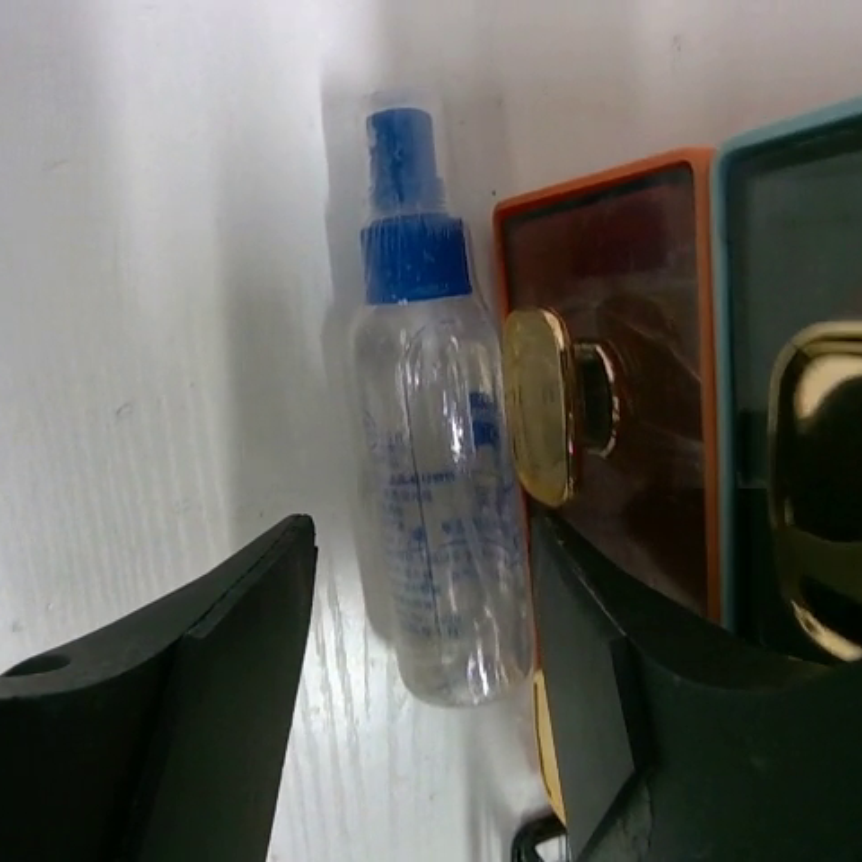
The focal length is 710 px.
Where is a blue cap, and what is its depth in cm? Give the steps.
Location: (413, 243)
Edge pixels: (401, 107), (420, 300)
Span in pixels = sqrt((420 - 401)^2 + (300 - 107)^2) = 194 px
Real span: about 3.8 cm
Depth = focal length * real span / span in pixels = 710 * 3.8 / 194 = 13.9 cm
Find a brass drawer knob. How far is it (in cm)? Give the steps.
Location: (557, 378)
Edge pixels: (556, 314), (569, 500)
Span in pixels = sqrt((569 - 556)^2 + (500 - 314)^2) = 186 px
Real span: about 3.5 cm
Depth = focal length * real span / span in pixels = 710 * 3.5 / 186 = 13.4 cm
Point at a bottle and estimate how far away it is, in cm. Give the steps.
Location: (426, 340)
Edge pixels: (390, 108), (474, 702)
Span in pixels = sqrt((474 - 390)^2 + (702 - 108)^2) = 600 px
Real span: about 12.6 cm
Depth = focal length * real span / span in pixels = 710 * 12.6 / 600 = 14.9 cm
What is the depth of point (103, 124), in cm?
13.7
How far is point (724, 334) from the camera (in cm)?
10.3
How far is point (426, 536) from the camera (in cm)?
15.4
